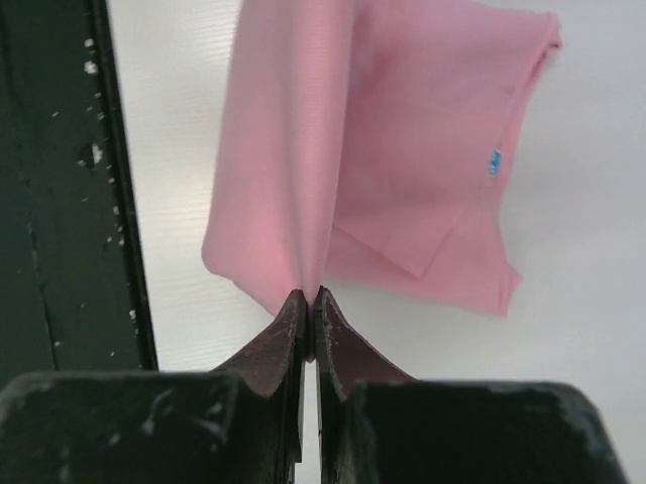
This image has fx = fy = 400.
> Is the pink shirt at (404,151) further away from the camera than the point at (423,425)?
yes
> Would you say the point at (273,372) or the point at (497,26) is farther from the camera?
point at (497,26)
> Is it more than 8 in from the camera to the point at (536,32)?
yes
> What's the distance to the point at (283,459) from the camera position? Give it in inches.
2.4
> What distance is the point at (502,300) from the camera at? Give it in inches.
11.8
> So how far away from us is the point at (157,94) in this picture? Give it in inches.
11.5
> Can you estimate how far the pink shirt at (404,151) is from the point at (423,425)? Give it in inches.
11.1
> Not the pixel distance, the real one: how far is the point at (536,32) from the point at (157,94)? Give it in inches.
11.4
